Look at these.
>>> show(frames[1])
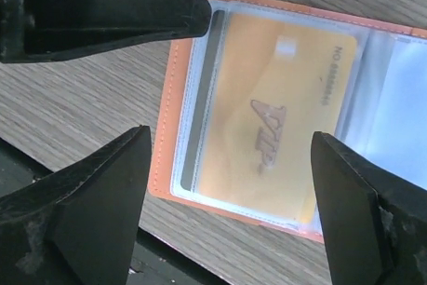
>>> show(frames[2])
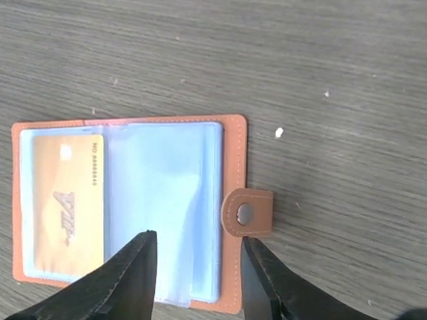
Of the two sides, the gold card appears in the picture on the left.
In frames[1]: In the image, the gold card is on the right.
